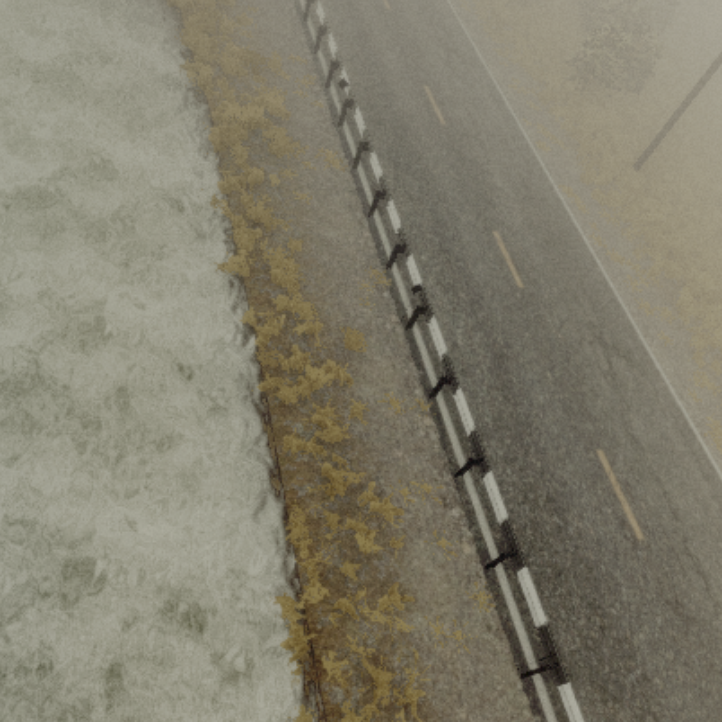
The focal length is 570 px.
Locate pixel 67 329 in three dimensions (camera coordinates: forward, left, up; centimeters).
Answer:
(1226, 594, 54)

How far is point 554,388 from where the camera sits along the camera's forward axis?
45.7ft

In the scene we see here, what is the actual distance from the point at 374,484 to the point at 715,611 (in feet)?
25.5

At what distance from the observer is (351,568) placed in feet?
32.3

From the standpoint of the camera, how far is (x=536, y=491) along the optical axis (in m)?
11.9

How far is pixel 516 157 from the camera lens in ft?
67.4

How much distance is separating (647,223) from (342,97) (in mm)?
11711

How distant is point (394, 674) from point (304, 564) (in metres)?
2.38

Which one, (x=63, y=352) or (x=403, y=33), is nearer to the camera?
(x=63, y=352)

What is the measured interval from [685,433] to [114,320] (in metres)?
14.1

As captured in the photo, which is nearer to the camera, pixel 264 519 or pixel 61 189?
pixel 264 519

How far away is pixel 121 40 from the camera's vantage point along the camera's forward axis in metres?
18.9

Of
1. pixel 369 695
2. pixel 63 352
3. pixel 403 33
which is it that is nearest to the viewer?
pixel 369 695

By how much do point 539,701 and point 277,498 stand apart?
5943 millimetres

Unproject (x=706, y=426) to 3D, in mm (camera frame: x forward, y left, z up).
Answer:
(15119, -9518, -1846)

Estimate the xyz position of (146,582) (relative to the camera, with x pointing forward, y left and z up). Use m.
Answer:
(9.53, 3.59, -3.78)

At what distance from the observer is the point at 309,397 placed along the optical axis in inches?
475

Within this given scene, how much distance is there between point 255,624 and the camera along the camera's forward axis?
9.48 meters

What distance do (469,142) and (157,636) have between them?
57.3 ft

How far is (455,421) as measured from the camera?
1258cm

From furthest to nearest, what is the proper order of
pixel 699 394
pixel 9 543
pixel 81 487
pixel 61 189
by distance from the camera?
pixel 699 394, pixel 61 189, pixel 81 487, pixel 9 543

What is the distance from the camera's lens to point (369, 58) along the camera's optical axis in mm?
21554

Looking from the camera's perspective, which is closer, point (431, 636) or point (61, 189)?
point (431, 636)
